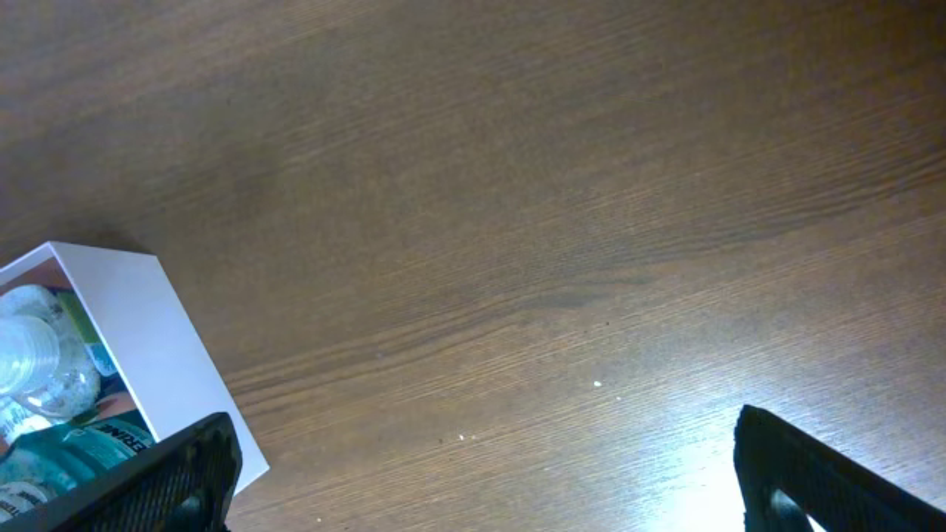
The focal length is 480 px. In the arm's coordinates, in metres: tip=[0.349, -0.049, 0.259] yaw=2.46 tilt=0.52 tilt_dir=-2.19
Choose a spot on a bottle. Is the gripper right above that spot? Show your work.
Bottle: at (64, 455)
Spot straight below the gripper: (481, 344)
Gap right in the picture ≈ -0.228 m
Gap up in the picture ≈ -0.056 m
Picture right, in the arm's axes = (cos(yaw), sin(yaw)) = (cos(2.46), sin(2.46)) = (-0.777, 0.630)
Picture up, in the arm's axes = (-sin(yaw), cos(yaw)) = (-0.630, -0.777)
Move = gap right · picture right + gap up · picture up = -0.228 · (-0.777, 0.630) + (-0.056) · (-0.630, -0.777) = (0.212, -0.100) m
Goal = tip + move = (0.349, -0.049) + (0.212, -0.100) = (0.561, -0.149) m
Length of the move = √(0.212² + (-0.100)²) = 0.234 m
Lined up (within 0.02 m)? 0.234 ≥ 0.02, so no
